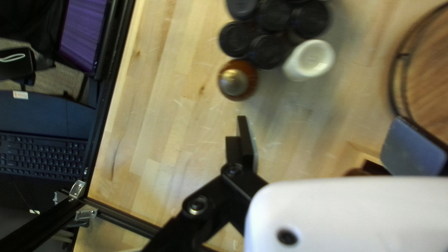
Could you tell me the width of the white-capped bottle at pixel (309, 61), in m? 0.042m
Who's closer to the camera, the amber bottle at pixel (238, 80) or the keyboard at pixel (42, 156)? the amber bottle
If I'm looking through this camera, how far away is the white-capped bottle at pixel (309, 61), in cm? 28.2cm
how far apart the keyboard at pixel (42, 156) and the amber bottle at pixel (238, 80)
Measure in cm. 73.2cm
